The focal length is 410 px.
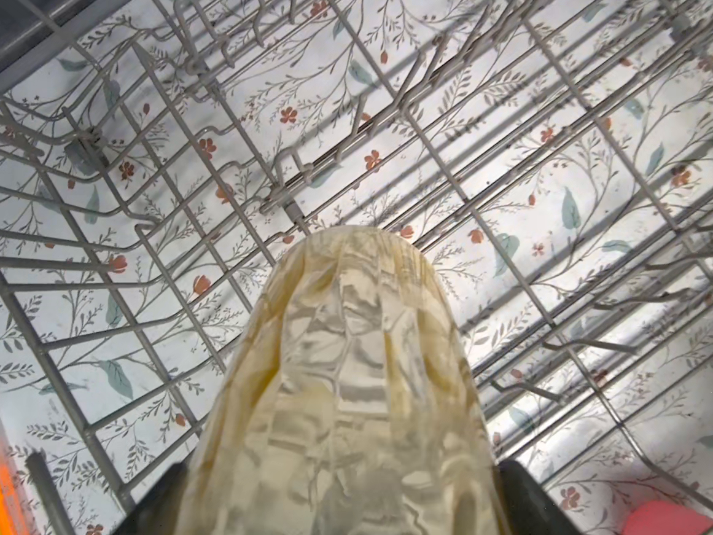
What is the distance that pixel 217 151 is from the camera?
342 mm

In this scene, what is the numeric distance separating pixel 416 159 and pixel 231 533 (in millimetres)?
307

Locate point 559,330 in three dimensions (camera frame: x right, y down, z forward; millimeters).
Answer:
(154, 44, 322)

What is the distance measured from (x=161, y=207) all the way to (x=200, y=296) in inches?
3.11

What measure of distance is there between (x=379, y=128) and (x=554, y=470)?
28.6cm

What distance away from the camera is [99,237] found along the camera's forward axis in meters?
0.34

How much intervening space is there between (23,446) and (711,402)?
54.8 centimetres

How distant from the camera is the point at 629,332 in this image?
333 millimetres

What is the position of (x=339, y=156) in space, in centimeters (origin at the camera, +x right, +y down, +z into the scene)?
(-1.4, -8.6, 33.6)

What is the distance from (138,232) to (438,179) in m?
0.25

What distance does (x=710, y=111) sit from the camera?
1.106 ft

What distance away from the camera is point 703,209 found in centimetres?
33.3

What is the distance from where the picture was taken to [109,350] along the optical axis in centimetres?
33.8

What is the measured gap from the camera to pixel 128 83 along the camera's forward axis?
1.134ft

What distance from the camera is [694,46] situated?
11.96 inches

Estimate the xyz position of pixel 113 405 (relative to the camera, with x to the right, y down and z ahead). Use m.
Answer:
(-0.200, 0.105, 0.337)

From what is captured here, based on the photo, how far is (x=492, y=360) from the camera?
32.9cm

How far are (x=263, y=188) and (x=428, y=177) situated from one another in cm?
13.6
